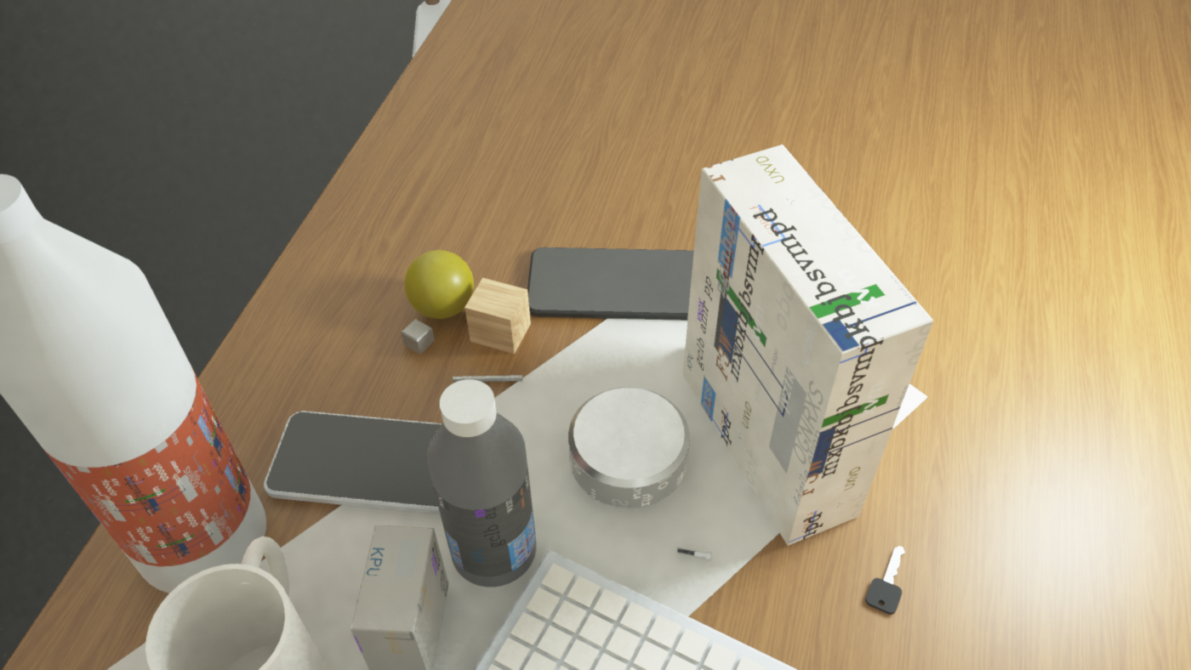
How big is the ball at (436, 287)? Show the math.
Real span: about 5.2 cm
Edges: (423, 314), (454, 254)
Span in the image = sqrt((454 - 423)^2 + (314 - 254)^2) = 68 px
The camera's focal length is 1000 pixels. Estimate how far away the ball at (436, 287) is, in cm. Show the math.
Distance from the camera = focal length * real span / span in the image = 1000 * 5.2 / 68 = 76.5 cm
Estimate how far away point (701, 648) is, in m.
0.615
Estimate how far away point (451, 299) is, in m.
0.780
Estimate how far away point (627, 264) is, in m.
0.838
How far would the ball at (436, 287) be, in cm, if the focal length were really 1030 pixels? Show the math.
Distance from the camera = focal length * real span / span in the image = 1030 * 5.2 / 68 = 78.8 cm
